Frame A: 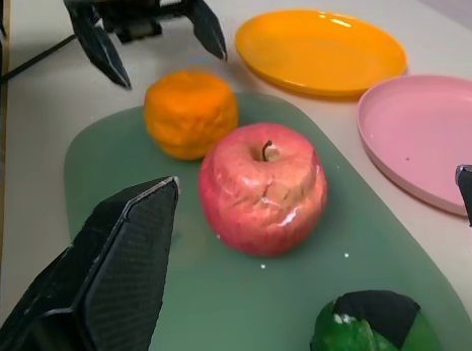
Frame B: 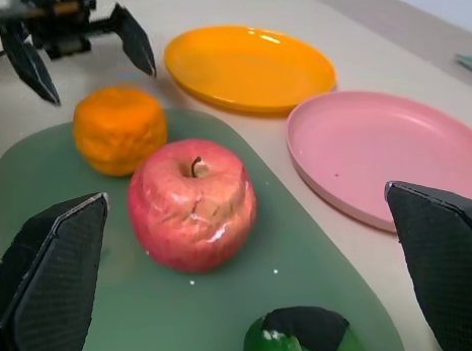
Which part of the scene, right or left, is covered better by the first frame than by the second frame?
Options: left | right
left
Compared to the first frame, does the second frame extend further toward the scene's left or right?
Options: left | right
right
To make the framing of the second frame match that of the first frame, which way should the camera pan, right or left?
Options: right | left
left
